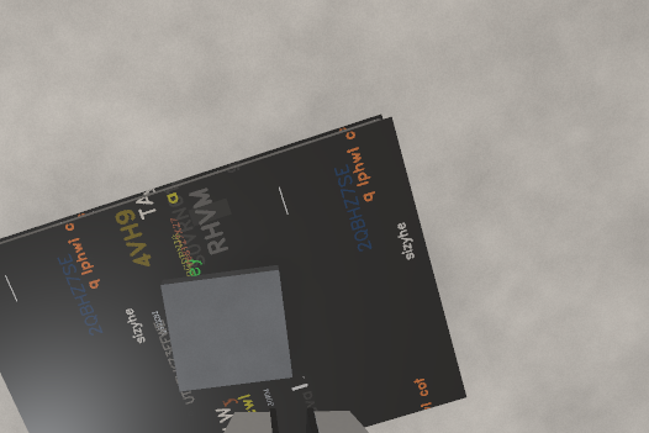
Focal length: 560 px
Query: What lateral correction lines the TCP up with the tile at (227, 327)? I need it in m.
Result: My estimate is 0.013 m left.
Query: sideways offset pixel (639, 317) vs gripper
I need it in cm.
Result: About 19.6 cm right.
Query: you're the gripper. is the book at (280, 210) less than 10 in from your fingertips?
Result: yes
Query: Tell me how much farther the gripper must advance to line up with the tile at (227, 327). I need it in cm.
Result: It's 14.9 cm.
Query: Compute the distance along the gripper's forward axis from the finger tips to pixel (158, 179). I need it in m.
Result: Around 0.179 m to go.
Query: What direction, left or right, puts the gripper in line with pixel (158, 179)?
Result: It's left for pixel (158, 179).
